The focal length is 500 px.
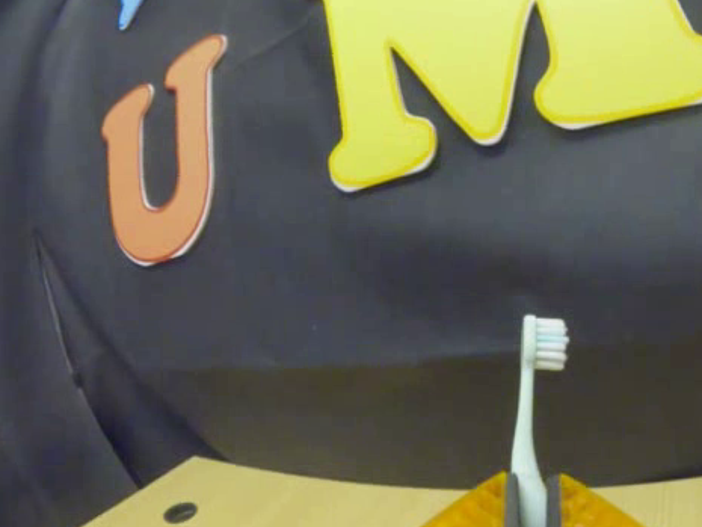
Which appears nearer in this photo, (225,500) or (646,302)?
(646,302)

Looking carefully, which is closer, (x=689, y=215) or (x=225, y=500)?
(x=689, y=215)

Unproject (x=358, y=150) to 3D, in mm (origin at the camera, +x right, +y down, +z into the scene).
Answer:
(3, -113, 425)

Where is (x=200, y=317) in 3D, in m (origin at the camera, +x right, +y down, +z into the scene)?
(-0.198, 0.074, 0.597)

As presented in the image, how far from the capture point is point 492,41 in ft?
1.100

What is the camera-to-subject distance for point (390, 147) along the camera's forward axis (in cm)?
40.5

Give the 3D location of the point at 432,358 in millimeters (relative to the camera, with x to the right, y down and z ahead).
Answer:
(67, 92, 403)

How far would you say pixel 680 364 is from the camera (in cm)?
28.2

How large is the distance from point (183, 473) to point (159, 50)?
0.702 m

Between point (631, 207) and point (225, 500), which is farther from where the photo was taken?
point (225, 500)

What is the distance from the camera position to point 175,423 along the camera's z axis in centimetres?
71.1

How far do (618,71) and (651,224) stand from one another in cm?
13.0

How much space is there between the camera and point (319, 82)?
0.448 m

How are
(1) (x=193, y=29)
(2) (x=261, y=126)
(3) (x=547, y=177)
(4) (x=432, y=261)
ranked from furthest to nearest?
(1) (x=193, y=29)
(2) (x=261, y=126)
(4) (x=432, y=261)
(3) (x=547, y=177)

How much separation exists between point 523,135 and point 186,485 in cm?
66.6

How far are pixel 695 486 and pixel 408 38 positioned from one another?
1.646ft

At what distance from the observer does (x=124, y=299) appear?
28.34 inches

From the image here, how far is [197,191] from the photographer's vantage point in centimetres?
58.1

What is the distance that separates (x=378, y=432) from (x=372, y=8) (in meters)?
0.463

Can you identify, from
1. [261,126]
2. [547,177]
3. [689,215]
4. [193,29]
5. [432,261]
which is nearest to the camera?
[689,215]

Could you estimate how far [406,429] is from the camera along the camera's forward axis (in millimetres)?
438

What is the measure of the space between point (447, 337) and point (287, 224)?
0.207m

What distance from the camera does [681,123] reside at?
0.257 m
